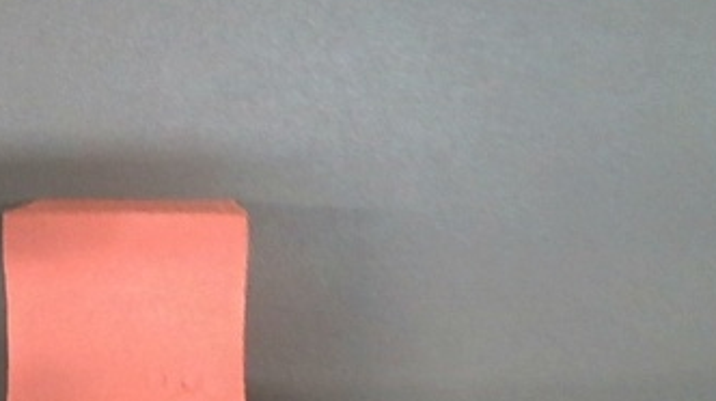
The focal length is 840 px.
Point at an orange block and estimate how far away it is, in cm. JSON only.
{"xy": [126, 287], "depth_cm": 21.4}
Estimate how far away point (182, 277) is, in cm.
21.5
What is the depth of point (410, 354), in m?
0.26
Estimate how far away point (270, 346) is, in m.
0.26
